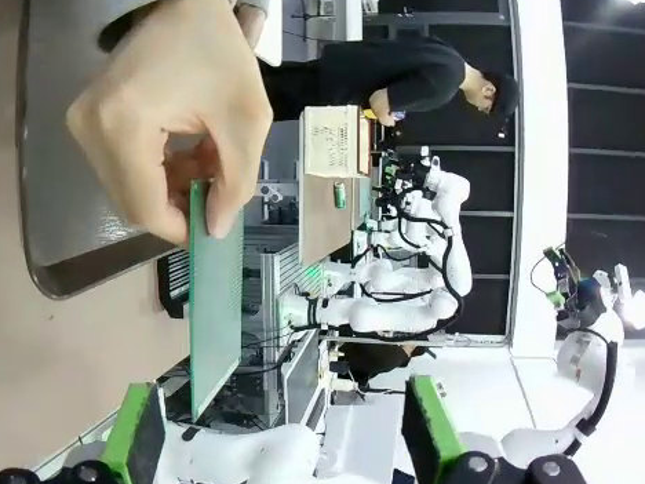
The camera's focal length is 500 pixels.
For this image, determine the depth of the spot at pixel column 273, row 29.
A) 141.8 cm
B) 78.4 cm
A
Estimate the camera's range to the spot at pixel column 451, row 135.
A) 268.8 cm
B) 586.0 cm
B
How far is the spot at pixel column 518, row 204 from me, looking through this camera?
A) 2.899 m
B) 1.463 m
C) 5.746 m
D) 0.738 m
C
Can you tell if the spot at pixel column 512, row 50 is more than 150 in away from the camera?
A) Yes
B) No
A
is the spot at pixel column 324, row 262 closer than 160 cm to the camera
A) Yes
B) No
B
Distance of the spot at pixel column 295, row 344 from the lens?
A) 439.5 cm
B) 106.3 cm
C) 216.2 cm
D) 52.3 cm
C
